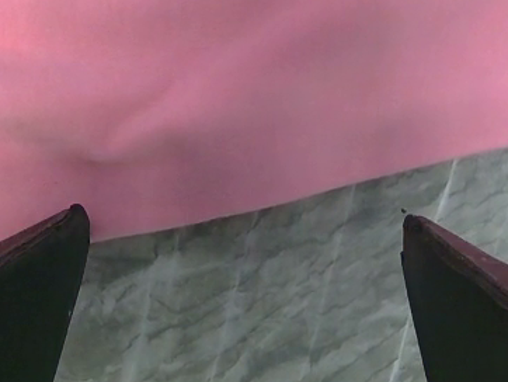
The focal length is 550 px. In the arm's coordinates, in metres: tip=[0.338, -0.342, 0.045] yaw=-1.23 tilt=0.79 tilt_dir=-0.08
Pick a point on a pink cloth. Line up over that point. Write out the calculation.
Pink cloth: pixel (162, 23)
Where the gripper would land: (212, 200)
Gap right in the image ~ -0.016 m
Gap up in the image ~ 0.054 m
Image right, in the arm's axes = (cos(yaw), sin(yaw)) = (cos(-1.23), sin(-1.23)) = (0.334, -0.942)
Image up, in the arm's axes = (-sin(yaw), cos(yaw)) = (0.942, 0.334)
Move = gap right * image right + gap up * image up = -0.016 * (0.334, -0.942) + 0.054 * (0.942, 0.334) = (0.046, 0.033) m
Goal = tip + move = (0.338, -0.342) + (0.046, 0.033) = (0.384, -0.309) m
Distance to move = sqrt(0.046**2 + 0.033**2) = 0.057 m
Lined up before moving (within 0.02 m)? 0.057 >= 0.02, so no
